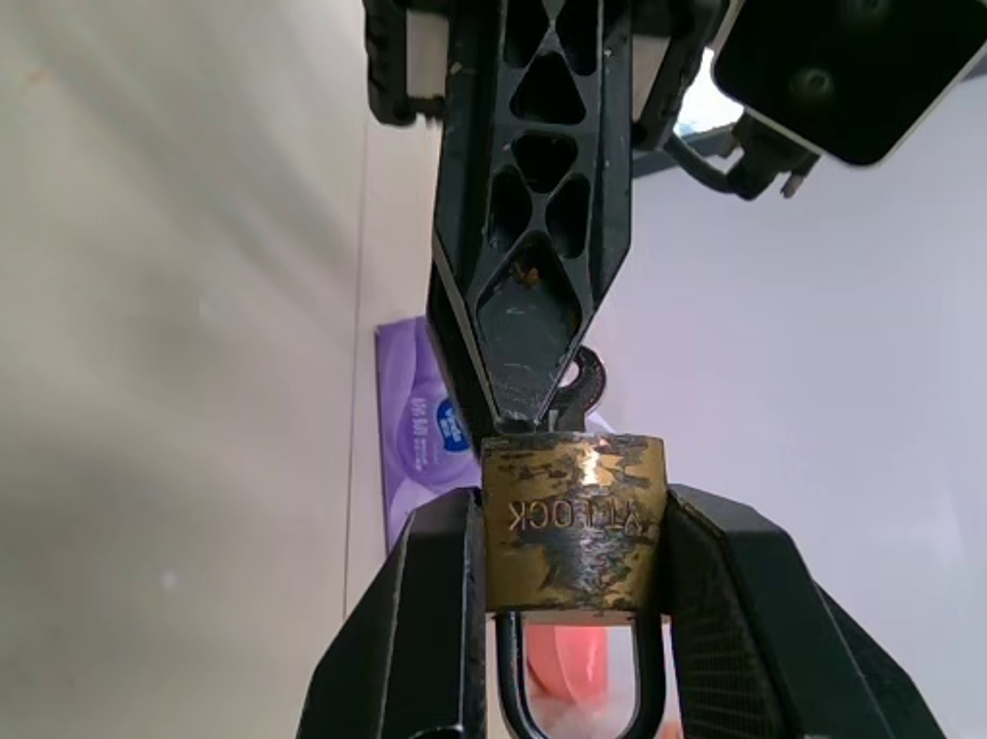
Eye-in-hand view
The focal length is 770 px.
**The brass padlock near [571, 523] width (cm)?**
Looks like 2.1 centimeters.

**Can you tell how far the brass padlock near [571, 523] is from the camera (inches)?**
It's roughly 3.6 inches from the lens.

